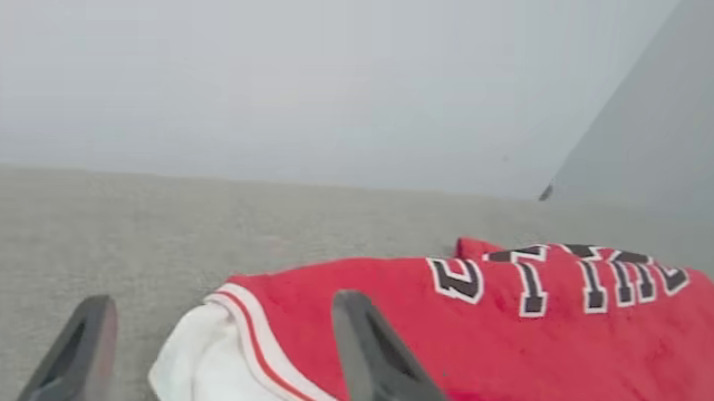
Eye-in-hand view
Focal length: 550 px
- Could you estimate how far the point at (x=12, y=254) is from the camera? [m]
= 0.252
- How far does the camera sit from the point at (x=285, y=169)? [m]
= 0.586
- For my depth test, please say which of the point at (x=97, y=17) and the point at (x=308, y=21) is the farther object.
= point at (x=308, y=21)
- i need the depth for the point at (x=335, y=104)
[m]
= 0.568
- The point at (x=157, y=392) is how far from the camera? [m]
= 0.216
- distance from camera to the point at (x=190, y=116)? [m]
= 0.495
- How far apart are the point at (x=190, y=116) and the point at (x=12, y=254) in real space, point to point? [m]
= 0.266
